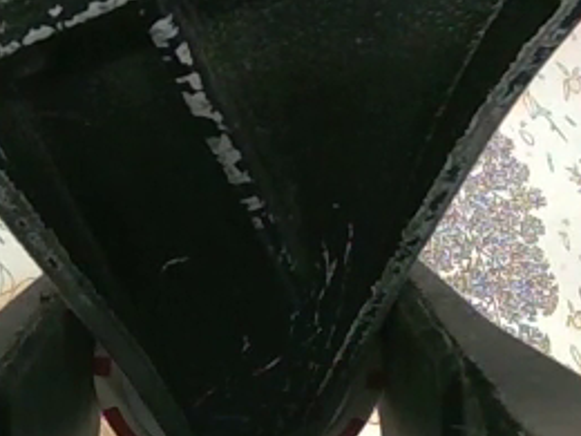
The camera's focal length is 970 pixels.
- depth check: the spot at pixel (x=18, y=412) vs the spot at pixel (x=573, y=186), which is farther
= spot at pixel (x=573, y=186)
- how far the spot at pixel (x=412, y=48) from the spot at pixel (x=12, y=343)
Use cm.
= 5.2
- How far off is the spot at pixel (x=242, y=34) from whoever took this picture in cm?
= 9.7
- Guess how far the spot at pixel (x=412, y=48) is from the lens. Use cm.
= 10.1
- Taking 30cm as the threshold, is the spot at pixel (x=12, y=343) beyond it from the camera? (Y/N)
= N.
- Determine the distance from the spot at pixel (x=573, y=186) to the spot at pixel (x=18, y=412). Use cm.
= 38.8
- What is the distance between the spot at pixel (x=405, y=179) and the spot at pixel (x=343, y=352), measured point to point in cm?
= 2.4
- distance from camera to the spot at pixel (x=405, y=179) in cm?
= 10.9
